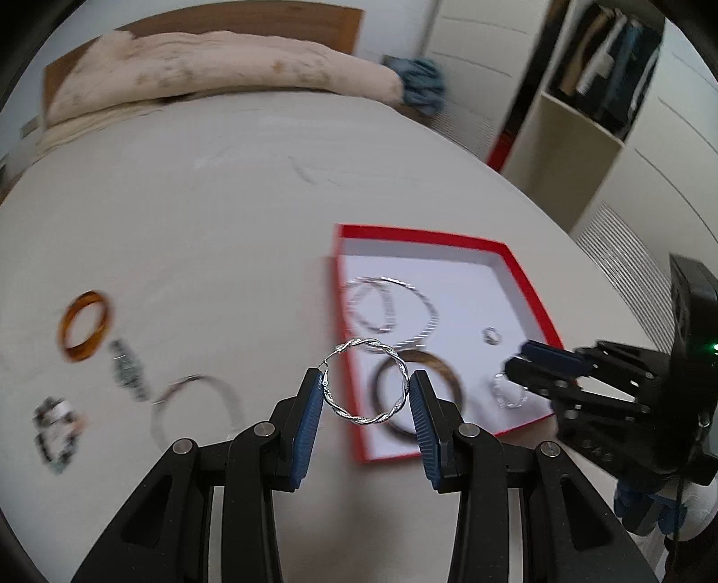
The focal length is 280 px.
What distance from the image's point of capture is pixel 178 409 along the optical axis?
15.3cm

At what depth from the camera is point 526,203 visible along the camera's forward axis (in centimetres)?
55.4

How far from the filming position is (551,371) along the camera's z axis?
0.14 meters

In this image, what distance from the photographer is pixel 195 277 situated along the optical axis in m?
0.23

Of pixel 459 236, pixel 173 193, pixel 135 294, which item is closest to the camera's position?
pixel 135 294

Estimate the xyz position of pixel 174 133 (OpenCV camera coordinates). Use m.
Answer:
(-0.449, -0.388, 0.485)

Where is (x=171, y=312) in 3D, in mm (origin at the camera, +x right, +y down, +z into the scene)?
(-163, 16, 202)

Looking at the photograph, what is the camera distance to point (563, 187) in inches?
48.41

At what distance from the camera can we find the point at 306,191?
36.3 cm

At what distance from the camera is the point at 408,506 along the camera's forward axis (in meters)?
0.14

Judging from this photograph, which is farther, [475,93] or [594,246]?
[475,93]

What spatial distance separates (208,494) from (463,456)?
75 mm

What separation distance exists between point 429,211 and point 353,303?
0.23 meters

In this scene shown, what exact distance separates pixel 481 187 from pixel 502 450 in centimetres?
58.5

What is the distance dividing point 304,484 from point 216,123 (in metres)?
0.75

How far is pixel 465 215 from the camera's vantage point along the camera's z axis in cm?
41.3

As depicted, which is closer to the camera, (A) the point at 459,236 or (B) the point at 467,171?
(A) the point at 459,236

